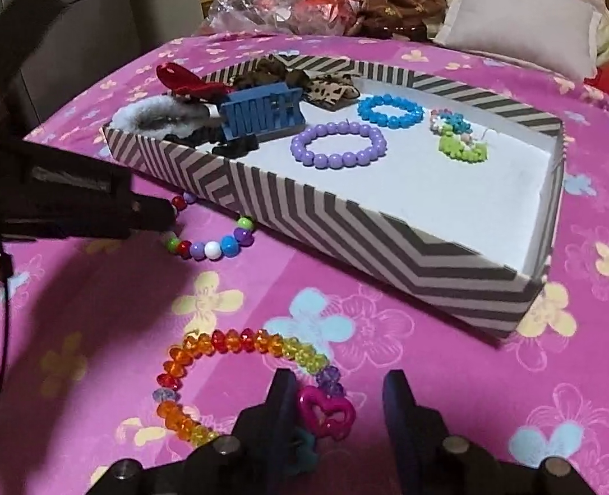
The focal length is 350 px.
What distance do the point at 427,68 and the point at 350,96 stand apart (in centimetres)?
18.1

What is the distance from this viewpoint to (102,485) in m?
0.056

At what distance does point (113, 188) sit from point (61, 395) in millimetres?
107

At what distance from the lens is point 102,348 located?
0.150m

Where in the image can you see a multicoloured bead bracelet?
[211,244]

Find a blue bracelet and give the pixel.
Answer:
[389, 111]

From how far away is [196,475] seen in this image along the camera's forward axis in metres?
0.061

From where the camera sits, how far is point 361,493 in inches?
3.70

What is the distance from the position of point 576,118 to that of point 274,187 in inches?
15.99

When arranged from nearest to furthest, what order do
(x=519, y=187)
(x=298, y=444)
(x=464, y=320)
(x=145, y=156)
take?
1. (x=298, y=444)
2. (x=464, y=320)
3. (x=519, y=187)
4. (x=145, y=156)

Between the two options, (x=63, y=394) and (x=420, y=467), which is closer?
(x=420, y=467)

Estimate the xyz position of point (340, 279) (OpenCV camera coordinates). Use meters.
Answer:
(0.017, 0.015, 0.163)

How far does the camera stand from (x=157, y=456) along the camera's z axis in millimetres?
110

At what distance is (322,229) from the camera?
0.147m

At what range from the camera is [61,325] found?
0.164m

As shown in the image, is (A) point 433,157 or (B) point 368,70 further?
(B) point 368,70

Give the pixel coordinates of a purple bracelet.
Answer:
(340, 145)

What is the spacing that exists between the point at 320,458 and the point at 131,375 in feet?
0.308

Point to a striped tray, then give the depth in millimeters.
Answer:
(385, 239), 127 millimeters

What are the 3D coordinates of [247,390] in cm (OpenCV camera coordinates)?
(-2.4, 5.6, 12.8)

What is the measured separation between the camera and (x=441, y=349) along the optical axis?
130mm
